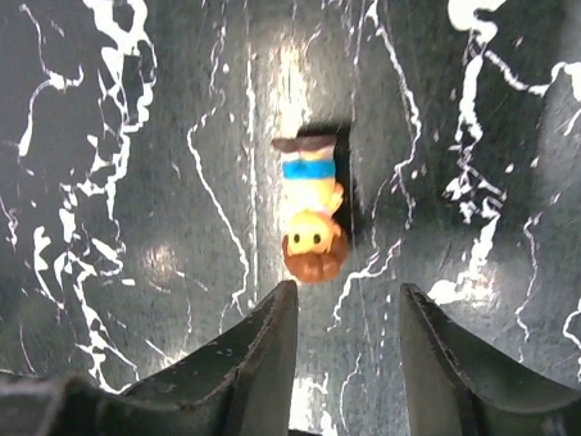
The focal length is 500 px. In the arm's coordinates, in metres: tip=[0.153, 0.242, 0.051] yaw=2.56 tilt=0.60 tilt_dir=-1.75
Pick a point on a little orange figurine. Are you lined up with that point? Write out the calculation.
Little orange figurine: at (316, 244)
Where the gripper would land if lowered straight down: (377, 247)
Error right in the image ≈ -0.017 m
Error up in the image ≈ 0.008 m
Image right, in the arm's axes = (cos(yaw), sin(yaw)) = (cos(2.56), sin(2.56)) = (-0.836, 0.549)
Image up, in the arm's axes = (-sin(yaw), cos(yaw)) = (-0.549, -0.836)
Move = error right × image right + error up × image up = -0.017 × (-0.836, 0.549) + 0.008 × (-0.549, -0.836) = (0.010, -0.016) m
Goal = tip + move = (0.153, 0.242) + (0.010, -0.016) = (0.163, 0.226) m
Length of the move = √(0.010² + (-0.016)²) = 0.019 m
Lined up (within 0.02 m)? 0.019 < 0.02, so yes
